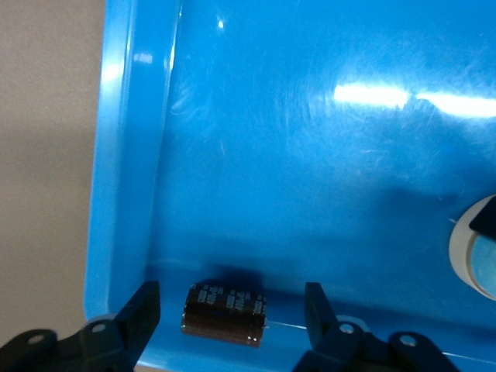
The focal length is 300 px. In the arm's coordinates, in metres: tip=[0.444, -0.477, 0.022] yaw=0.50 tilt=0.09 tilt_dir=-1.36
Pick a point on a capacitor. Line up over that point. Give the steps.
Capacitor: pixel (225, 315)
Where the gripper would land: (232, 294)
Error right in the picture: about -0.003 m
Error up in the picture: about -0.008 m
Picture right, in the arm's axes = (cos(yaw), sin(yaw)) = (cos(0.50), sin(0.50)) = (0.878, 0.479)
Picture up, in the arm's axes = (-sin(yaw), cos(yaw)) = (-0.479, 0.878)
Move = error right * picture right + error up * picture up = -0.003 * (0.878, 0.479) + (-0.008) * (-0.479, 0.878) = (0.001, -0.008) m
New position = tip + move = (0.444, -0.477) + (0.001, -0.008) = (0.445, -0.485) m
Length of the move = sqrt(0.001^2 + (-0.008)^2) = 0.008 m
Lined up before moving (within 0.02 m)? 0.008 < 0.02, so yes
